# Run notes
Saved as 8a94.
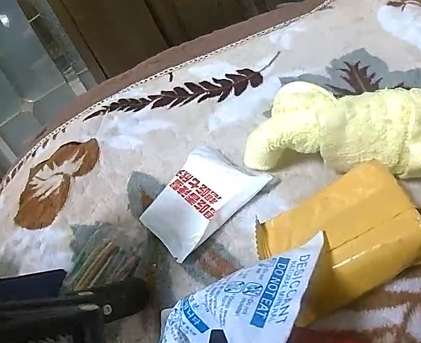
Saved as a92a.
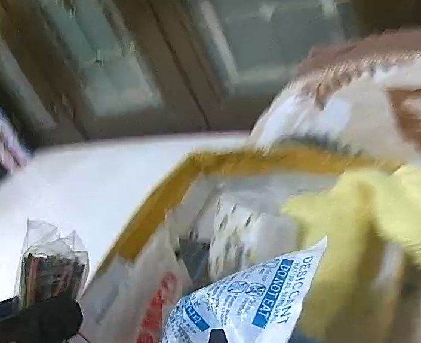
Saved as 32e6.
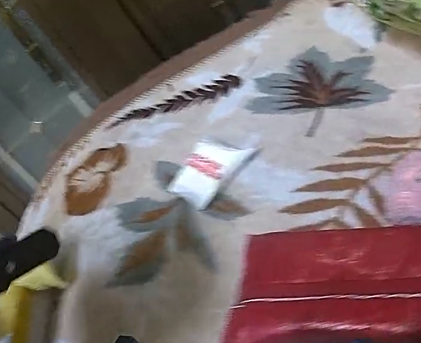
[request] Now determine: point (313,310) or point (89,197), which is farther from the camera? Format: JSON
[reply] {"value": "point (89,197)"}
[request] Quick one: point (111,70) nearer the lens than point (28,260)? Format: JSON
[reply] {"value": false}
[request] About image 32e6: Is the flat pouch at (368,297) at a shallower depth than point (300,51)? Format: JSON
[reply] {"value": true}
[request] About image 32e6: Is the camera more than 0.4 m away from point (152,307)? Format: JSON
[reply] {"value": false}
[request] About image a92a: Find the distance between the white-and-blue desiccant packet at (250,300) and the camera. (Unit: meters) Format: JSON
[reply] {"value_m": 0.114}
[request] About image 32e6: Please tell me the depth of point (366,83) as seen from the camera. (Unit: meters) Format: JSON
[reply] {"value_m": 0.316}
